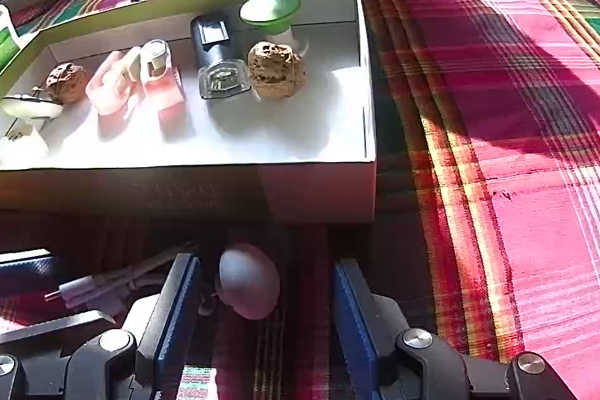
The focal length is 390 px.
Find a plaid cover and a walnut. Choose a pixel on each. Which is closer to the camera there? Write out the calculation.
Plaid cover: at (563, 208), depth ≈ 12.4 cm
Walnut: at (276, 67), depth ≈ 17.4 cm
Depths: 12.4 < 17.4
Answer: plaid cover
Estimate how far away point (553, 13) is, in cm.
20.6
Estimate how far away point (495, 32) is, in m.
0.20
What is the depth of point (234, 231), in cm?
15.2
